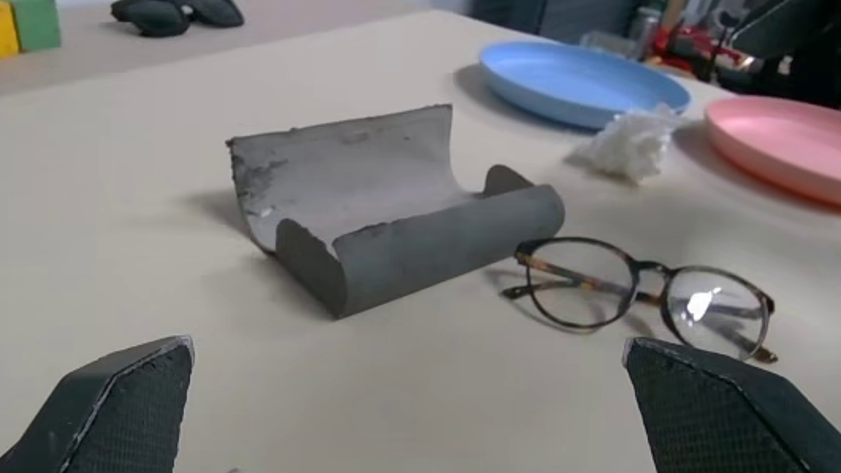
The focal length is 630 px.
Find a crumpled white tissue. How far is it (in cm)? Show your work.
Location: (629, 147)
Opposite edges: (605, 125), (666, 154)
Span in pixels = sqrt((666 - 605)^2 + (154 - 125)^2) = 68 px
True span ≈ 4.7 cm
Distance = focal length * true span / span in pixels = 630 * 4.7 / 68 = 43.5 cm
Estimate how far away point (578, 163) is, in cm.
45.4
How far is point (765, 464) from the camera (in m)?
0.068
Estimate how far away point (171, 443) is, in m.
0.092
